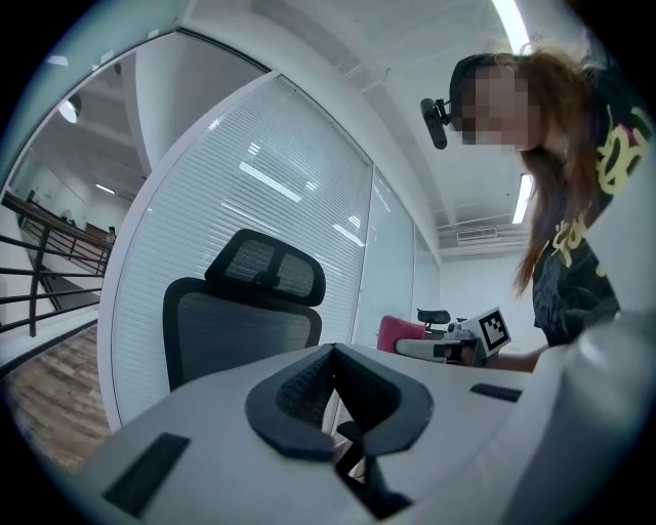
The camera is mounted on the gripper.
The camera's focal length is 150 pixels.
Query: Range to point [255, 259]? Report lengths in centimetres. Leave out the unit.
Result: 41.4
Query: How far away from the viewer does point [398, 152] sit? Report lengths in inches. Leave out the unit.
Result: 72.4
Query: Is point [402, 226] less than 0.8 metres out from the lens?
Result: No
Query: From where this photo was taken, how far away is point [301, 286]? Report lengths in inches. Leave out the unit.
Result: 19.7
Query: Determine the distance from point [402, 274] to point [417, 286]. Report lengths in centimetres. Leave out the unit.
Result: 57.2
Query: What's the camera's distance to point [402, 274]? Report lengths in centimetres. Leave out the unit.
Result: 148.7
